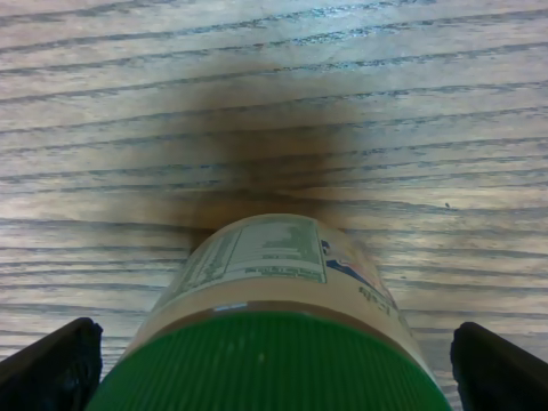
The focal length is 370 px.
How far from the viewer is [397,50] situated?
10.5 centimetres

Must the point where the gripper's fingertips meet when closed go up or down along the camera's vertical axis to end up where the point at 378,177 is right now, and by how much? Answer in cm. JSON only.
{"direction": "up", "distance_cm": 4.3}

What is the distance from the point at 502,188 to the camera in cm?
11.3

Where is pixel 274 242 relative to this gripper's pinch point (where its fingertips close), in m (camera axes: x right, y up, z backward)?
(-0.003, 0.025, 0.002)

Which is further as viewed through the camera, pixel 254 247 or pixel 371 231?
pixel 371 231

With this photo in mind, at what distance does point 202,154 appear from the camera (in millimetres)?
114

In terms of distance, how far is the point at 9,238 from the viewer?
12.3 centimetres

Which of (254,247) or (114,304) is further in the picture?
(114,304)

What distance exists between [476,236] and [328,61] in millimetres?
73

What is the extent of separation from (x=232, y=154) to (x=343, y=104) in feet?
0.120

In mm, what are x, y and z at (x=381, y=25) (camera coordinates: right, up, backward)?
(31, 51, -103)

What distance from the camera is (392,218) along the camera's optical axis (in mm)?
117

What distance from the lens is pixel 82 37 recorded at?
107 mm

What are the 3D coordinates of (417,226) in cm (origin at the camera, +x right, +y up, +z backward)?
(4.6, -0.7, -11.7)

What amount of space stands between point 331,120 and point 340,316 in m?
0.063

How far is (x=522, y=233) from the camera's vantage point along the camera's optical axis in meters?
0.116

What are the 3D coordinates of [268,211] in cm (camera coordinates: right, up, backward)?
(-0.1, -0.2, -11.7)

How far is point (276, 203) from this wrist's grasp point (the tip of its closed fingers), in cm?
4.1

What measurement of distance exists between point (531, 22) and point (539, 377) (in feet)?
0.310

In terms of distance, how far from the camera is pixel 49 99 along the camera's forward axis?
112 mm

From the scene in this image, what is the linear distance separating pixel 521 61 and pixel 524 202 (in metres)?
0.043

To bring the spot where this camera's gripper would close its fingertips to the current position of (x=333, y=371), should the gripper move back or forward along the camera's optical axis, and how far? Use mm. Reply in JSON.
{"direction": "back", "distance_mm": 38}

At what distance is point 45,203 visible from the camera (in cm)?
12.0

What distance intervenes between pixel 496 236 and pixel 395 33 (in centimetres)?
7.1
